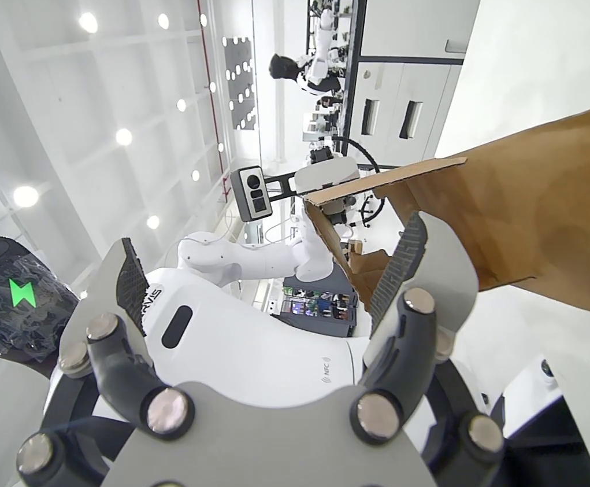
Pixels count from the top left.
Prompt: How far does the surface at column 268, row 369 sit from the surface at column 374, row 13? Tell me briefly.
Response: Somewhere around 91.0 cm.

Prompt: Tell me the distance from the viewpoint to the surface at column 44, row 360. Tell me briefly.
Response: About 39.3 cm.

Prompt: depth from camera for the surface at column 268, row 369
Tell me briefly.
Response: Maybe 38.6 cm.

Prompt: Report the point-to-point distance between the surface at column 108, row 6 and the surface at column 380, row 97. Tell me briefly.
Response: Best guess: 524.1 cm.

